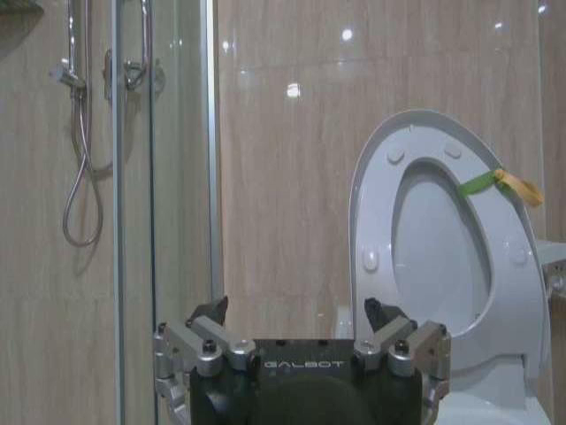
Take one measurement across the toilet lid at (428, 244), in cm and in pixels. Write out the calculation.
Physical size ≈ 37.5 cm
Edge pixels: (350, 246), (534, 242)
Apparent size = sqrt((534 - 350)^2 + (246 - 242)^2) = 184 px
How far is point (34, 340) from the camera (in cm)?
103.6
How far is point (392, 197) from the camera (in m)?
0.66
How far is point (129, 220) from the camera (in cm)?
60.9
